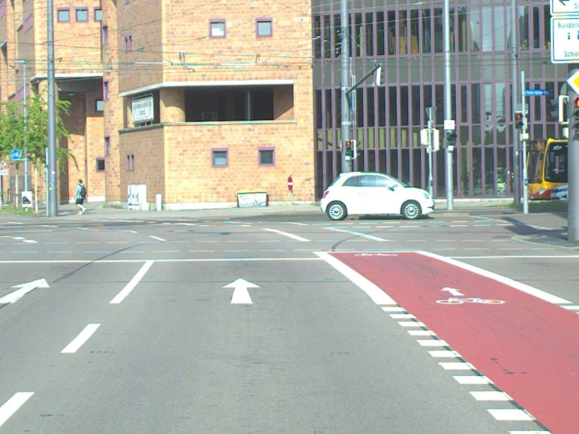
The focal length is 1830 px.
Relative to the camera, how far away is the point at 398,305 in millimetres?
21284

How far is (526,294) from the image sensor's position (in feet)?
75.7

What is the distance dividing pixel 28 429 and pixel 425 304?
36.4ft

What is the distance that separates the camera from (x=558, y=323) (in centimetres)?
1881

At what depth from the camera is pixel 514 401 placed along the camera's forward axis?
12.5 metres

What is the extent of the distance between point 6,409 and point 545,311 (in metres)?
9.68

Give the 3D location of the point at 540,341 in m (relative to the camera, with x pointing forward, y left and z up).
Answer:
(16.96, -2.33, -1.14)

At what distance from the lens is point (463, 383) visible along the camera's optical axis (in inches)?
539

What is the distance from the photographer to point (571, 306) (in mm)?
21094

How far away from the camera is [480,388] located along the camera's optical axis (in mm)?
13310

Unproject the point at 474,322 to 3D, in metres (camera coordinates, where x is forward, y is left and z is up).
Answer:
(18.88, -1.91, -1.08)

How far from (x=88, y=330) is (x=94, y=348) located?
179 cm

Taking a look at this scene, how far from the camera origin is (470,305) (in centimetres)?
2123

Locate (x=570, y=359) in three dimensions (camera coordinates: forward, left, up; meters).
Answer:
(15.31, -2.35, -1.19)

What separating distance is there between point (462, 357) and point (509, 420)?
3.95 meters

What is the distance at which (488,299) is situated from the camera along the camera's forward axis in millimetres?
22025
